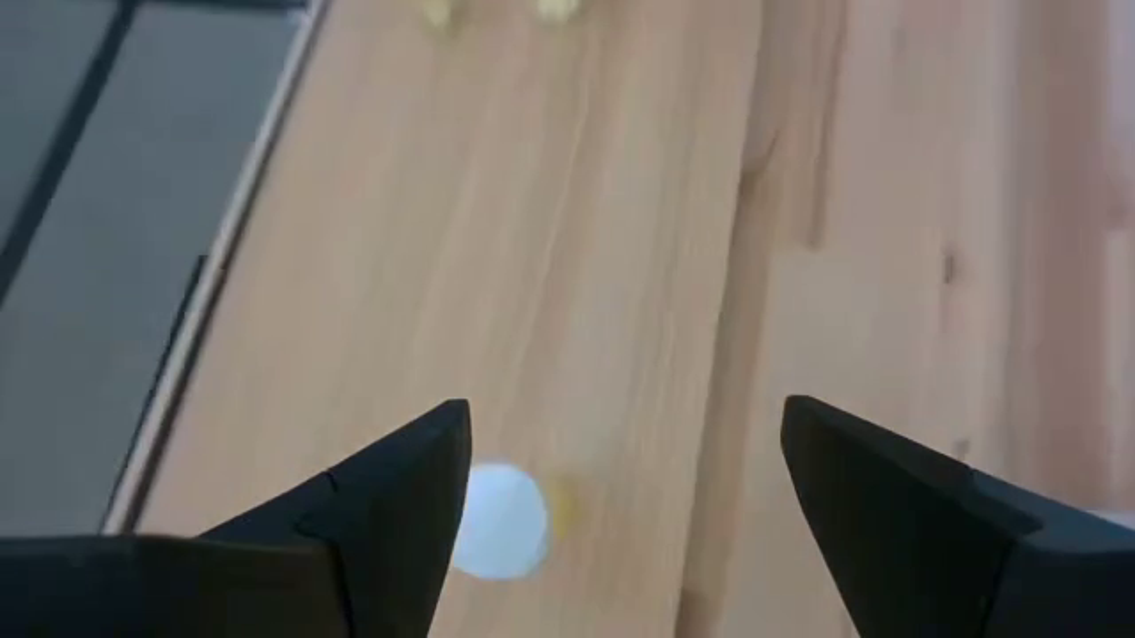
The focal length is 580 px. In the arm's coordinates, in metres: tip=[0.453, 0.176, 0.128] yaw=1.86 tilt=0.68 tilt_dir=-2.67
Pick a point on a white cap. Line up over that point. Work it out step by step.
White cap: at (506, 525)
Where the gripper would land: (643, 464)
Error right in the picture ≈ -0.029 m
Error up in the picture ≈ -0.018 m
Picture right, in the arm's axes = (cos(yaw), sin(yaw)) = (cos(1.86), sin(1.86)) = (-0.285, 0.958)
Picture up, in the arm's axes = (-sin(yaw), cos(yaw)) = (-0.958, -0.285)
Move = error right * picture right + error up * picture up = -0.029 * (-0.285, 0.958) + (-0.018) * (-0.958, -0.285) = (0.026, -0.023) m
Target = tip + move = (0.453, 0.176) + (0.026, -0.023) = (0.479, 0.153) m
Length of the move = sqrt(0.026^2 + (-0.023)^2) = 0.035 m
Lined up before the move (within 0.02 m)? 0.035 >= 0.02, so no
